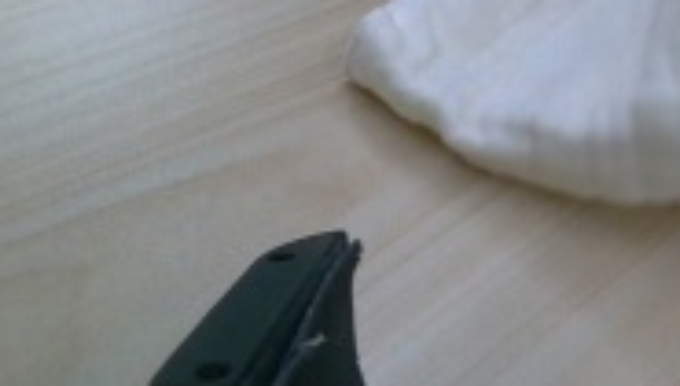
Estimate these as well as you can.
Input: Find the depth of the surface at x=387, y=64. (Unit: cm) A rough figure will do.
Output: That's 19cm.
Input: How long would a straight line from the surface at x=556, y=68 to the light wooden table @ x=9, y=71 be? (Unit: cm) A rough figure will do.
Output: About 12cm.
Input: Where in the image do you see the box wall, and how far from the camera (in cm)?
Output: I don't see any box wall in this image.
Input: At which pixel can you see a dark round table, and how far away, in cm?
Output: This image doesn't seem to have a dark round table in it.
